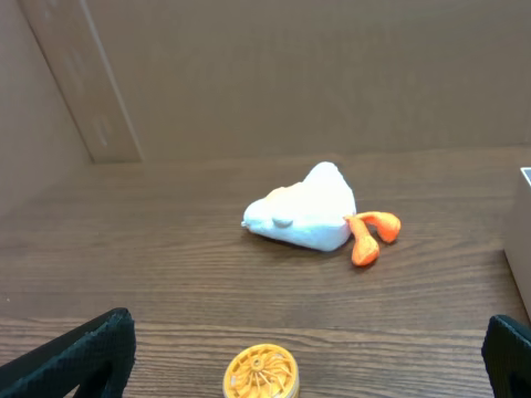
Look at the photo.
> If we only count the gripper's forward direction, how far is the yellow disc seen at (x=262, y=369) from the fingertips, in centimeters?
Roughly 9.9 centimeters.
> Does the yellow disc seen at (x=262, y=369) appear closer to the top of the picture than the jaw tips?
No.
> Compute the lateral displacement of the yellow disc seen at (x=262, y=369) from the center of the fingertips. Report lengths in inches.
1.3 inches left, roughly.
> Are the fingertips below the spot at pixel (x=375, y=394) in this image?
No.
